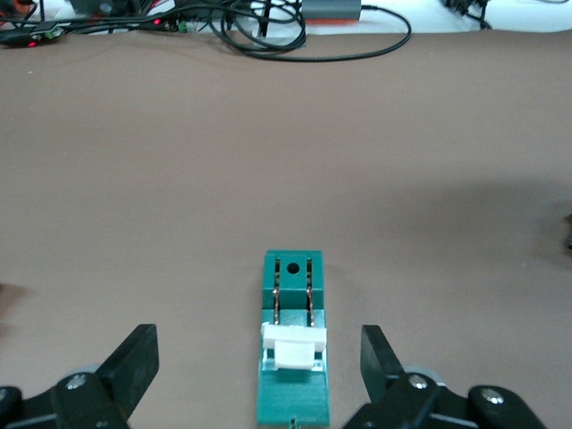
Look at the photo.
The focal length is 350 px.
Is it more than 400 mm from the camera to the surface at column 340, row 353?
no
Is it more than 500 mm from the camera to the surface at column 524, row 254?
no
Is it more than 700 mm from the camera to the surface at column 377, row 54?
no
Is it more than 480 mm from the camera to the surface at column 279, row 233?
no
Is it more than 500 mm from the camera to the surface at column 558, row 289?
no
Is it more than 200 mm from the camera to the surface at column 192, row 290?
yes
